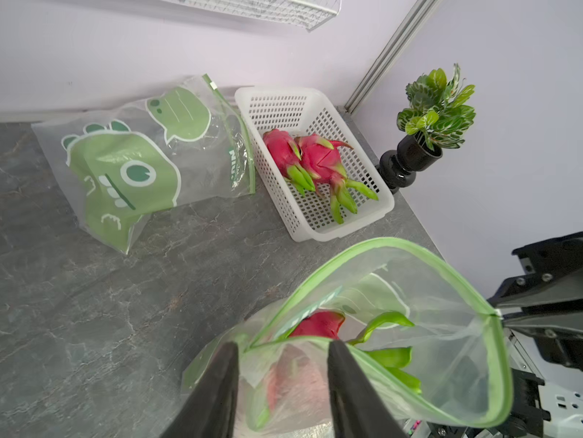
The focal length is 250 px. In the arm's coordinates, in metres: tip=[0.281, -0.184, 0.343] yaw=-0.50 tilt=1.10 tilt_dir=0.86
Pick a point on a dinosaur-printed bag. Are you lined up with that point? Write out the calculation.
Dinosaur-printed bag: at (150, 156)
Going straight down, the gripper lands at: (189, 380)
Gap right in the picture: about -0.118 m
Gap up in the picture: about 0.266 m
Picture right, in the arm's axes = (cos(yaw), sin(yaw)) = (cos(-0.50), sin(-0.50)) = (0.878, -0.479)
Picture up, in the arm's axes = (-sin(yaw), cos(yaw)) = (0.479, 0.878)
Move = gap right * picture right + gap up * picture up = -0.118 * (0.878, -0.479) + 0.266 * (0.479, 0.878) = (0.024, 0.290) m
Goal = tip + move = (0.281, -0.184) + (0.024, 0.290) = (0.305, 0.106) m
Distance to move = sqrt(0.024^2 + 0.290^2) = 0.291 m
Lined up (within 0.02 m)? 0.291 >= 0.02, so no
